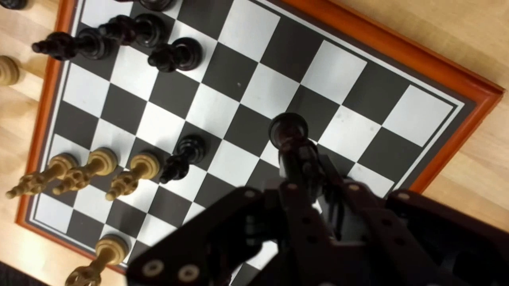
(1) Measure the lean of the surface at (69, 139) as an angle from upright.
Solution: 89 degrees
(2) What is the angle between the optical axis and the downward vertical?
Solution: 21 degrees
